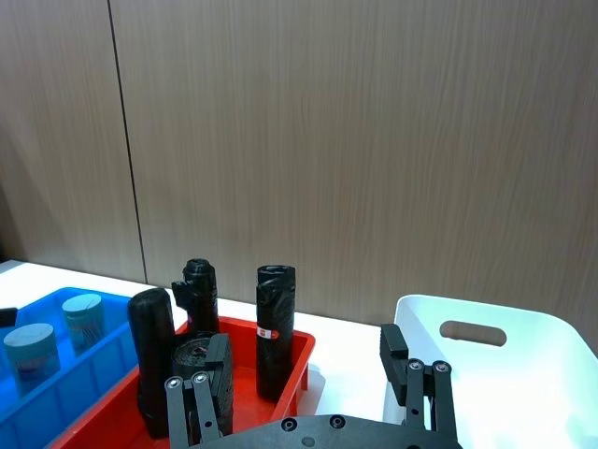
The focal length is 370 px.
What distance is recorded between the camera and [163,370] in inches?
14.60

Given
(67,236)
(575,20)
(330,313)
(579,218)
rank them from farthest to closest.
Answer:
(67,236), (330,313), (579,218), (575,20)

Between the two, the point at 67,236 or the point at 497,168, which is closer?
the point at 497,168

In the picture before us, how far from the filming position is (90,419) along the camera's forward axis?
334 millimetres

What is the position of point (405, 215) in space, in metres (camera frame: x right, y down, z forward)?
(0.159, -0.014, 0.544)

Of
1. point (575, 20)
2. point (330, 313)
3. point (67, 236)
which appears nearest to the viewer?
point (575, 20)

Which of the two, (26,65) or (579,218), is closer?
(579,218)

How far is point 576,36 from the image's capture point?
1.374 feet

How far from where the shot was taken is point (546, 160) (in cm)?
46.5

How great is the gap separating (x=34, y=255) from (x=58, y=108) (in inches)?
13.78

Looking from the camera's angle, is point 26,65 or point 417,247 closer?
point 417,247

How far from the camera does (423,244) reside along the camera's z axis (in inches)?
21.58

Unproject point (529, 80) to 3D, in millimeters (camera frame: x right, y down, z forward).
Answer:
(283, -176, 445)

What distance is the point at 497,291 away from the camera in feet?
1.752

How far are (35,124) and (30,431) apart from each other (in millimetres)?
575

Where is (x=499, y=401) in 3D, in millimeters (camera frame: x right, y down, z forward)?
(247, 216, 446)

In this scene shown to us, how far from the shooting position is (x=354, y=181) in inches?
21.74

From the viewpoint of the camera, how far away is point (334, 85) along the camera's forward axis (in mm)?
520

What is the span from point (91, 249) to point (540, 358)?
79.3cm

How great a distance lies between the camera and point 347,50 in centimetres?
50.1

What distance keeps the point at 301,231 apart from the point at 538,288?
0.355 meters

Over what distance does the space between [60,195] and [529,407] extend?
2.818 ft

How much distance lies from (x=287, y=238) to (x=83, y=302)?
31.1 cm
